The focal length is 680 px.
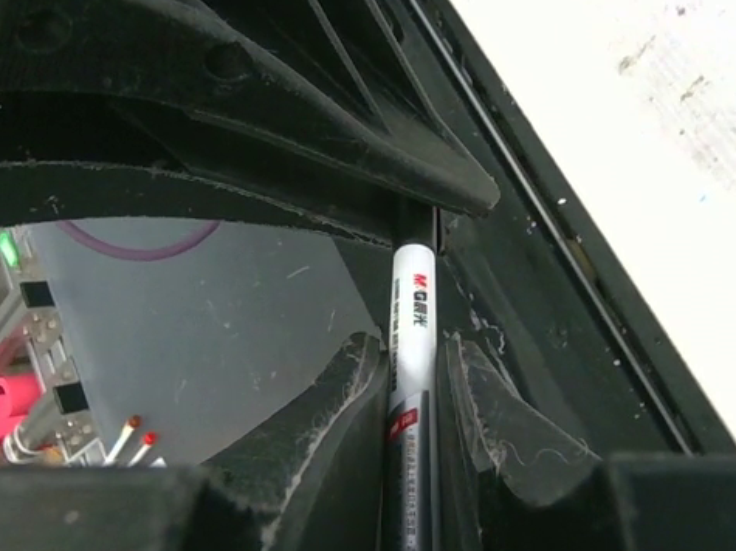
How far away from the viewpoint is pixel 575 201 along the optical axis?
1.166 feet

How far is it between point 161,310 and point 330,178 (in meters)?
0.478

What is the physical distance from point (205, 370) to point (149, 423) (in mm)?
102

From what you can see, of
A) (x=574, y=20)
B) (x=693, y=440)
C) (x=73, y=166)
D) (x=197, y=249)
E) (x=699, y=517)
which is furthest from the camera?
(x=197, y=249)

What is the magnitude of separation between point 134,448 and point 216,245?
0.220 m

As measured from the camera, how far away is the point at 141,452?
629mm

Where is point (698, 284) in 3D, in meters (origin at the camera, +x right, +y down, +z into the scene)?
(0.161, 0.004, 0.314)

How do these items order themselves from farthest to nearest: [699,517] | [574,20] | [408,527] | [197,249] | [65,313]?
[65,313], [197,249], [574,20], [408,527], [699,517]

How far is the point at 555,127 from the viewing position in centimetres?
35.9

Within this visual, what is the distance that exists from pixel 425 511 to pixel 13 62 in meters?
0.095

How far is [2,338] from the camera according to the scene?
0.779 meters

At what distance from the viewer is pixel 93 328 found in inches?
27.08

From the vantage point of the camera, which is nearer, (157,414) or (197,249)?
(197,249)

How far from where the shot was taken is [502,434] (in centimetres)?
8.5

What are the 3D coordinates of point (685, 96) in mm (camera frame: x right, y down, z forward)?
(155, -87, 313)

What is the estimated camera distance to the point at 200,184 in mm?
152

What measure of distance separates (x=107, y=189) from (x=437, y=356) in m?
0.076

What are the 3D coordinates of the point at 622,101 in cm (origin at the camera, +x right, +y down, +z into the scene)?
(13.1, -9.0, 33.4)

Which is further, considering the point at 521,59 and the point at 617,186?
the point at 521,59

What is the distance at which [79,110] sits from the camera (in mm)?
140

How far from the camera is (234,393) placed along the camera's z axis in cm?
54.7

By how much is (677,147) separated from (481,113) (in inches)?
4.59

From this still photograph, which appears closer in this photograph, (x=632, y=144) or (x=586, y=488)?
(x=586, y=488)
